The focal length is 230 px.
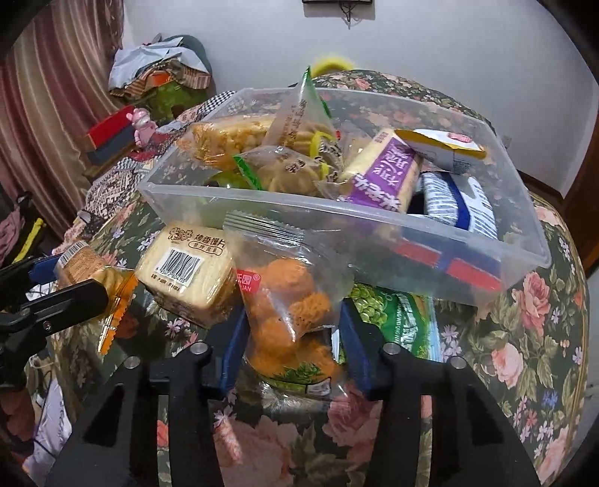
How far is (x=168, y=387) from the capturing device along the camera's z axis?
6.1 centimetres

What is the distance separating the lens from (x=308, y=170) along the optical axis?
120 millimetres

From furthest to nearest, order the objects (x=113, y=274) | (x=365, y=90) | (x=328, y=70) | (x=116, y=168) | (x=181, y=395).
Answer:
(x=328, y=70) → (x=116, y=168) → (x=365, y=90) → (x=113, y=274) → (x=181, y=395)

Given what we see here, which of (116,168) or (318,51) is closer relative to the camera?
(116,168)

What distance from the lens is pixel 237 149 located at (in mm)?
133

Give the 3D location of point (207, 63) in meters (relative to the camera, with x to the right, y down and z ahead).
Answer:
(-0.594, -1.287, 1.150)

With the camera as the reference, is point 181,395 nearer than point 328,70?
Yes

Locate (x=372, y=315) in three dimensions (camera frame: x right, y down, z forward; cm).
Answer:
(4.6, 3.9, 12.6)

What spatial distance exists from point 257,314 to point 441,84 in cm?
163.8

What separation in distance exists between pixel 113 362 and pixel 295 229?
0.549ft

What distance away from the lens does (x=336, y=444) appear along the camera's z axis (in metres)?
0.089

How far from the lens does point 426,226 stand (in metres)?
0.085

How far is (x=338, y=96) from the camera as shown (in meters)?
0.179

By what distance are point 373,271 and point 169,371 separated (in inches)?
4.56

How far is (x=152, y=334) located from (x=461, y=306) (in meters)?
0.226

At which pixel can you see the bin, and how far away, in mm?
(374, 229), 96 mm

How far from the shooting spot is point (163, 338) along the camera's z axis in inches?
5.35

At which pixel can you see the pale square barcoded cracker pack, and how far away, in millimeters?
[187, 274], 128 millimeters

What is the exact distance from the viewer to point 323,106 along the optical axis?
13.2 centimetres
